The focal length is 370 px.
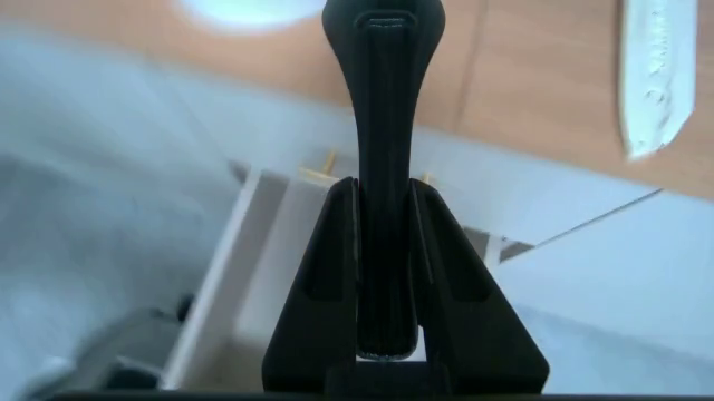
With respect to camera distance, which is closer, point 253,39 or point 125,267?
point 253,39

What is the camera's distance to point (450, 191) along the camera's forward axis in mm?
329

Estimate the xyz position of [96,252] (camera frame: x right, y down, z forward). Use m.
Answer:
(-0.681, 0.141, 0.950)

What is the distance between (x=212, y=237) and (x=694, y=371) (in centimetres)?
127.6

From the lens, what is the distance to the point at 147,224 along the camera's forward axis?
974 millimetres

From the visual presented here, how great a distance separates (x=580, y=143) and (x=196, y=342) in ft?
1.504

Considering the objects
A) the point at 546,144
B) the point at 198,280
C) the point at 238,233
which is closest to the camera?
the point at 546,144

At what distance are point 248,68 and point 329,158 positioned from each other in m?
0.109

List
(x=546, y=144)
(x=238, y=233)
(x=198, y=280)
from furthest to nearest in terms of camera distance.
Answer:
1. (x=198, y=280)
2. (x=238, y=233)
3. (x=546, y=144)

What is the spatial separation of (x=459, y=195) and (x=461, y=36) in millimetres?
134

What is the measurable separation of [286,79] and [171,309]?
86.0cm

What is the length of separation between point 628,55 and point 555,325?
2.858 ft

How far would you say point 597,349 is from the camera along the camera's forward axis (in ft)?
3.048

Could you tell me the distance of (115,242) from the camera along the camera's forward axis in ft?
3.143

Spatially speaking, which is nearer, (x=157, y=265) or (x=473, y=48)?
(x=473, y=48)

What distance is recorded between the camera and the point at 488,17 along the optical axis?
0.277 m

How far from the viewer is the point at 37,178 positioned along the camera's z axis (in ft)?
3.321

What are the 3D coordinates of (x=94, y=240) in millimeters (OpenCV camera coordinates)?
(-694, 110, 960)

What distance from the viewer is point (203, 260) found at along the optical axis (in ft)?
3.109

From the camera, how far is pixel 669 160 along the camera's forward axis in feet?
0.800

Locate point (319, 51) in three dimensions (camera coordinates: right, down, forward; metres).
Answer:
(-0.025, -0.102, 0.253)

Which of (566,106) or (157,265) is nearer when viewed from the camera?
(566,106)

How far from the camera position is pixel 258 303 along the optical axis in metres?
0.589
